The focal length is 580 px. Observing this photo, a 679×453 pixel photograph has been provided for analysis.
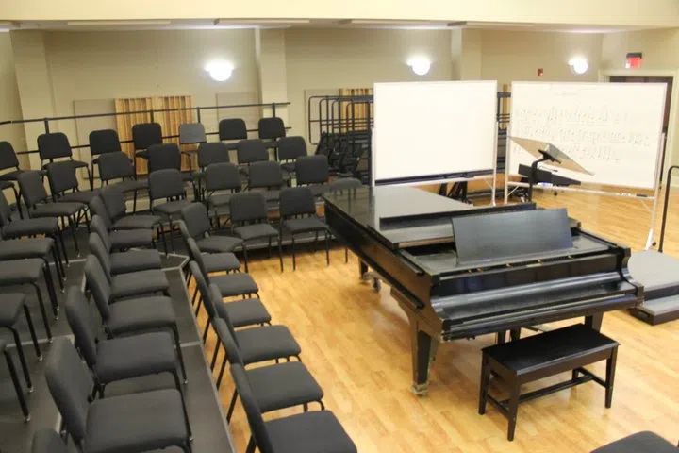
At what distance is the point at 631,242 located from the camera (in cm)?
666

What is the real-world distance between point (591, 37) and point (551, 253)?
996 cm

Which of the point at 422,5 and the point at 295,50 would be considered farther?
the point at 295,50

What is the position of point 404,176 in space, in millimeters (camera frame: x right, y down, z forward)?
(701, -537, 6312)

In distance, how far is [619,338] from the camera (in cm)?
444

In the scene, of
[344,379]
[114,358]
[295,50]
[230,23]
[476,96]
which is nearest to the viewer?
[114,358]

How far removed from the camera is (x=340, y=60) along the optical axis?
9953mm

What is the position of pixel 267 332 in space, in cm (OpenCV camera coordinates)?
(-44, 64, 353)

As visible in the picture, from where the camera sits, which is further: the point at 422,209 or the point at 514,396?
the point at 422,209

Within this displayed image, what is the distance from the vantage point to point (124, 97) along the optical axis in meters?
8.89

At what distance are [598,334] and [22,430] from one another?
322 cm

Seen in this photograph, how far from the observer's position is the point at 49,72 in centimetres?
841

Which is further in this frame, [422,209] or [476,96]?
[476,96]

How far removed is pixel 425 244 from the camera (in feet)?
11.9

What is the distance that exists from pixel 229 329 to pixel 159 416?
0.66 m

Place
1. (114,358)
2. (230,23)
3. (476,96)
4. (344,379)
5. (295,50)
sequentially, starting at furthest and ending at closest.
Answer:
(295,50) > (230,23) > (476,96) > (344,379) > (114,358)

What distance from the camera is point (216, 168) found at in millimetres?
6598

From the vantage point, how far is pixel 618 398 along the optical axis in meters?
3.61

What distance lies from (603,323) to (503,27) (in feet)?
20.9

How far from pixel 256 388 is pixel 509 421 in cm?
141

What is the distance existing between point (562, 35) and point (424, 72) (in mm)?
3061

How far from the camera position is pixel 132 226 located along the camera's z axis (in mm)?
5547

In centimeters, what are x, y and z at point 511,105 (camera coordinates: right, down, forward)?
(191, -134, 645)
